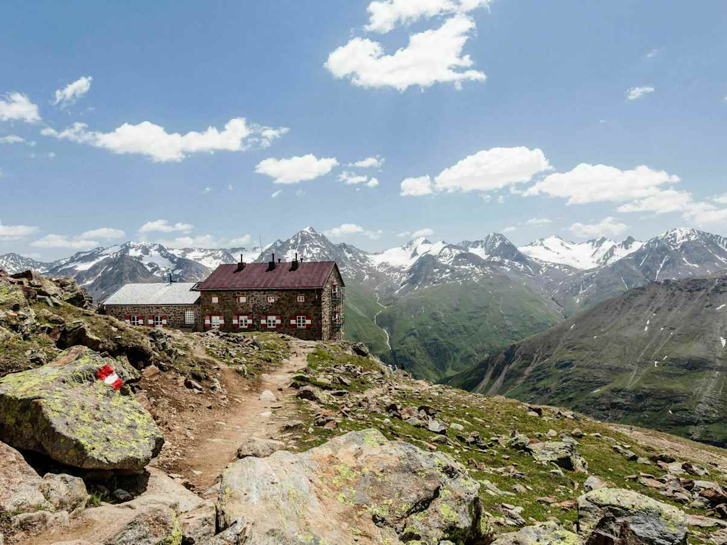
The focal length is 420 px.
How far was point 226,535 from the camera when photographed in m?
7.35

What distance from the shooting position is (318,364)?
40.4 metres

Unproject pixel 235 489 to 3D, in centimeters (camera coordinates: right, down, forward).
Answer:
(-265, 448, 856)

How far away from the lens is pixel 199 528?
28.5 feet

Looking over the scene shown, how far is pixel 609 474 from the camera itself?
23695 millimetres

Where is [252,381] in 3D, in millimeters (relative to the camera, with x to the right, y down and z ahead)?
(-8390, 8204, 31283)

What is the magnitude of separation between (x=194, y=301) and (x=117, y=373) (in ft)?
204

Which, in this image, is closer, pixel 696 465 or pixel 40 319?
pixel 40 319

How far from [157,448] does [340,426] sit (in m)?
10.4

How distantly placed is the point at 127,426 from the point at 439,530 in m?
8.77

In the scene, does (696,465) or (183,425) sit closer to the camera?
(183,425)

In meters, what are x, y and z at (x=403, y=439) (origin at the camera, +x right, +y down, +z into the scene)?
(1.86, 8.22, 20.99)

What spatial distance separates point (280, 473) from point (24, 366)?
14.8 m

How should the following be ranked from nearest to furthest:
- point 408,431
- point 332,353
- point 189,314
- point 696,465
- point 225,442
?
point 225,442 → point 408,431 → point 696,465 → point 332,353 → point 189,314

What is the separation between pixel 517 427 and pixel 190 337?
33321 mm

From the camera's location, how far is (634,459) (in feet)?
92.4

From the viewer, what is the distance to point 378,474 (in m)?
10.4

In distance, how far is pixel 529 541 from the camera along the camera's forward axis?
33.2 ft

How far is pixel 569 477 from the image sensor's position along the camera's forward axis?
20.8 metres

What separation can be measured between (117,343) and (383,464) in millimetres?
19237

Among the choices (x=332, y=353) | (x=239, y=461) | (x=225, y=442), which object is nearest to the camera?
(x=239, y=461)

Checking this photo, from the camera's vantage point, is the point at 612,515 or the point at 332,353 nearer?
the point at 612,515

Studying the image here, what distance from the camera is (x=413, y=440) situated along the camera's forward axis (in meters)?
20.7
